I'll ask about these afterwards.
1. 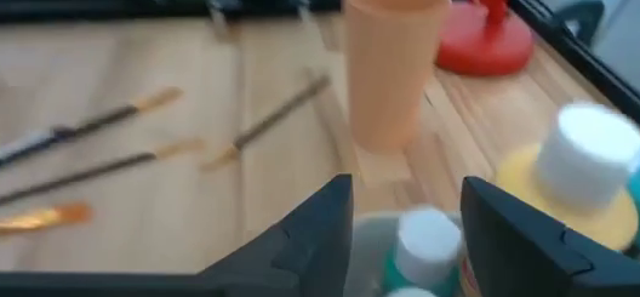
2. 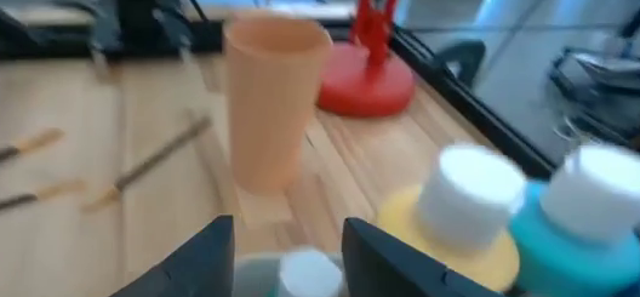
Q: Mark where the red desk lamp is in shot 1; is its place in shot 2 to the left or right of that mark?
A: left
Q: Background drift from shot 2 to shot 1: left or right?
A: right
